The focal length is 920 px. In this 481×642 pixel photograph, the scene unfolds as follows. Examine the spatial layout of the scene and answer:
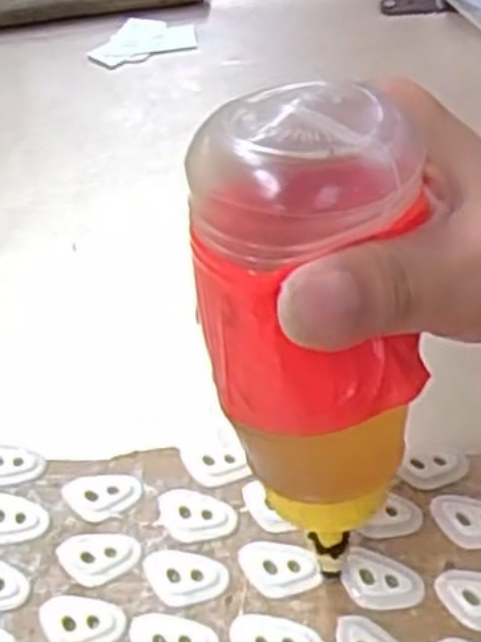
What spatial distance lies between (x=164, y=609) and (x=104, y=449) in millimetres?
83

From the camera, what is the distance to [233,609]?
278 millimetres

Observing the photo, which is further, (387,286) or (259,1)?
(259,1)

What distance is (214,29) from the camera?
56.4 cm

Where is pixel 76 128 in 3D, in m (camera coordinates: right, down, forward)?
(-0.092, -0.107, 0.501)

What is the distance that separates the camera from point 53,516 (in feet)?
0.99

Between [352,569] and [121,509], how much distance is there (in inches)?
2.99

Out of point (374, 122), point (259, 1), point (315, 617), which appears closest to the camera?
point (374, 122)

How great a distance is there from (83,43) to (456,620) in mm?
425

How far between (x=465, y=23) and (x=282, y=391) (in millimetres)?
404

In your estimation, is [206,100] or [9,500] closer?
[9,500]

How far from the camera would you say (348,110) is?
0.19 m

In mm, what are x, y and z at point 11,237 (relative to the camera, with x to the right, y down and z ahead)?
(-111, -41, 441)

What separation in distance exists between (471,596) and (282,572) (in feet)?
0.18

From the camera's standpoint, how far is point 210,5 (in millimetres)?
588

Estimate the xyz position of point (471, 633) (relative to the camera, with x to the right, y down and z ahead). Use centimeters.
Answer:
(6.4, 8.7, 26.8)

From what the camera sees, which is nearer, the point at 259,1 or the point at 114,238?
the point at 114,238

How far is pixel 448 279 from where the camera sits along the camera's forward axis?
8.03 inches

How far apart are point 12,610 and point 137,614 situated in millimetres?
38

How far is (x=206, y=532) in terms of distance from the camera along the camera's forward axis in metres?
0.29

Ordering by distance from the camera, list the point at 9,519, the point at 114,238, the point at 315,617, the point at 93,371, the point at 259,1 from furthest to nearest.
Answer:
the point at 259,1, the point at 114,238, the point at 93,371, the point at 9,519, the point at 315,617

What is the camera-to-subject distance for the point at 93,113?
51.1 cm

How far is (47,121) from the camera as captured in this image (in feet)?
1.67
